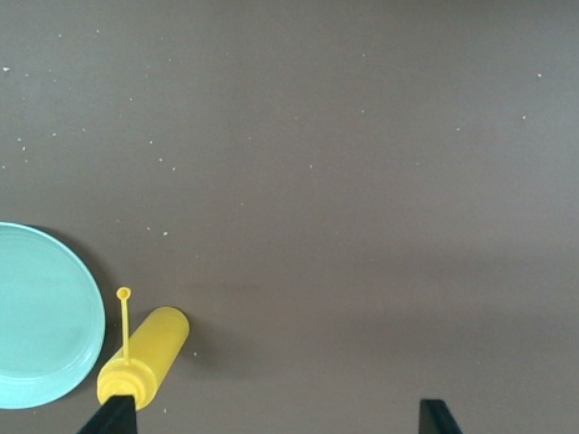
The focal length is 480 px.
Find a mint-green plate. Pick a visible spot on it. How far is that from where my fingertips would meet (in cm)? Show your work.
Where the fingertips would meet: at (282, 409), depth ≈ 16.4 cm
Mint-green plate: at (9, 318), depth ≈ 51.0 cm
Ahead = object depth − fingertip depth = 51.0 − 16.4 = 34.6 cm
Right of the fingertips ≈ -31.4 cm
Down from the fingertips ≈ 3.0 cm
Distance = √(ahead² + right² + down²) = √(34.6² + (-31.4)² + 3.0²) = 46.8 cm
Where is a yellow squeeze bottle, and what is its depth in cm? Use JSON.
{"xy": [134, 372], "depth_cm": 37.4}
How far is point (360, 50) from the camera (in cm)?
49.2
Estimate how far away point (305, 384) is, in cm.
54.3
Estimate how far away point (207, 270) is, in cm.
51.7
